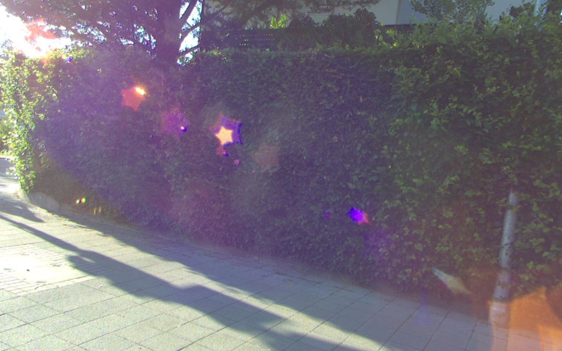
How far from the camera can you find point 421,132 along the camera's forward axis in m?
5.15

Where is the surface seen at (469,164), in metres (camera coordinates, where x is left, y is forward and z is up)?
(-2.05, 4.99, 0.11)

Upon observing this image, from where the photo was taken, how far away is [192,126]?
6660 millimetres

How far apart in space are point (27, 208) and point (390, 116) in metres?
7.25

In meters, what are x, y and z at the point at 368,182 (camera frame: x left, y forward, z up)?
(-1.05, 5.53, -0.08)

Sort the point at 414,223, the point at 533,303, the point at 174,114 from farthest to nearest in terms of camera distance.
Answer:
the point at 174,114 > the point at 414,223 > the point at 533,303

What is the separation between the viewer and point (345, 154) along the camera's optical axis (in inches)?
222

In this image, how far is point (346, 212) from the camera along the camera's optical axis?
5686 millimetres

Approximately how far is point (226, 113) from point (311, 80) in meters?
1.32

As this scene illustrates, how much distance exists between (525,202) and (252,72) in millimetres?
3653

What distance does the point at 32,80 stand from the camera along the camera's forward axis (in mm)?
8737

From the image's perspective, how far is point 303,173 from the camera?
19.2 feet

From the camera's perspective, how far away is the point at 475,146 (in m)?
4.94

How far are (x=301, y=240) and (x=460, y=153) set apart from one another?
89.7 inches

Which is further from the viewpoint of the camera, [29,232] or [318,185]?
[29,232]

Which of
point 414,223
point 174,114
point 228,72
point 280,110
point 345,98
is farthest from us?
point 174,114

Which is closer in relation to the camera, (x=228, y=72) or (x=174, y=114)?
(x=228, y=72)

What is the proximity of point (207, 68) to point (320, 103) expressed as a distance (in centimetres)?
186

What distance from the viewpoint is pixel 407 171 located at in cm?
530

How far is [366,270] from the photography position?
5.60 m

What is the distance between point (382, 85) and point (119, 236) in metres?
4.52

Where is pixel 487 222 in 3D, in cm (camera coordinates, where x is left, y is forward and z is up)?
(-222, 492, -49)

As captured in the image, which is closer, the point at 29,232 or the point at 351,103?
the point at 351,103
